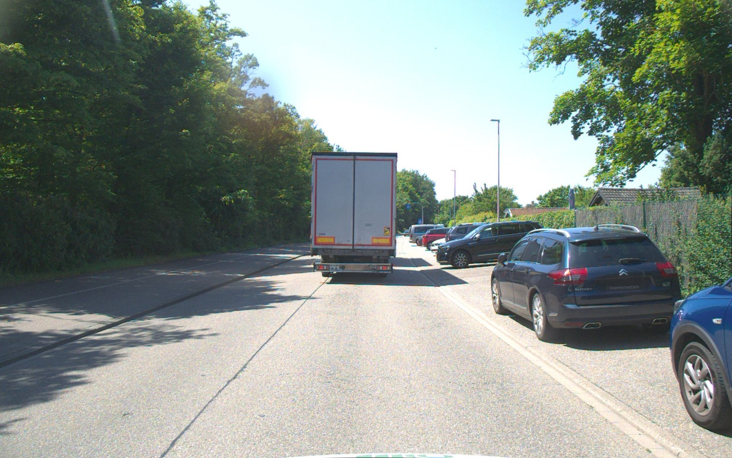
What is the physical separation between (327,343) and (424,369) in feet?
6.48

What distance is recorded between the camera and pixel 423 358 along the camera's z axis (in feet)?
24.3

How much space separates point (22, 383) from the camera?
675cm

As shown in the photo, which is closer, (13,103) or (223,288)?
(13,103)

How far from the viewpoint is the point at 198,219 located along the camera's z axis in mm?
35458

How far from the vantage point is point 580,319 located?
7.78 m

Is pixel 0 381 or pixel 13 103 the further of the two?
pixel 13 103

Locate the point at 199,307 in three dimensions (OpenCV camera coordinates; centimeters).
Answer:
(-373, 170, 1329)

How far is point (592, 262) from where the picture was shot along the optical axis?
7.92 meters

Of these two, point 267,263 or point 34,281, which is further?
point 267,263

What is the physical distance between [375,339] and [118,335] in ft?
14.1

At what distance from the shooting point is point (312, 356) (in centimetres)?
749

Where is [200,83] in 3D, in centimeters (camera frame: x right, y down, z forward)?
(-689, -542, 2470)

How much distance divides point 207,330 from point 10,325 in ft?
11.1

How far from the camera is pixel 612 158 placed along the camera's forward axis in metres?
17.4

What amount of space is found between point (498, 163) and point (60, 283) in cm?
3064

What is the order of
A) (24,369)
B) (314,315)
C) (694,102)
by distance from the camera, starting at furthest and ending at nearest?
(694,102), (314,315), (24,369)

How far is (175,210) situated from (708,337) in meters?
30.1

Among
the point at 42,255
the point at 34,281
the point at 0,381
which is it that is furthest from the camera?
the point at 42,255

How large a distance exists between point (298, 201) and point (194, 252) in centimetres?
2825

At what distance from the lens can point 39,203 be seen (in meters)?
18.9

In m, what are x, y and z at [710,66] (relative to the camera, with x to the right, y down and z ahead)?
(7.54, -3.37, 13.73)

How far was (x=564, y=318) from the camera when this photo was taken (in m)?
7.93
